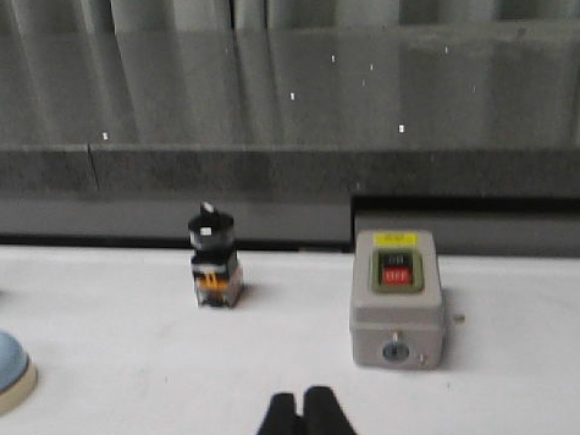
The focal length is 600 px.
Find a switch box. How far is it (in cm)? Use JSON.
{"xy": [396, 307], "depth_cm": 36.7}
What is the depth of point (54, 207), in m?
0.560
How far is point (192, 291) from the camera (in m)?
0.490
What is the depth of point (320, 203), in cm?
51.6
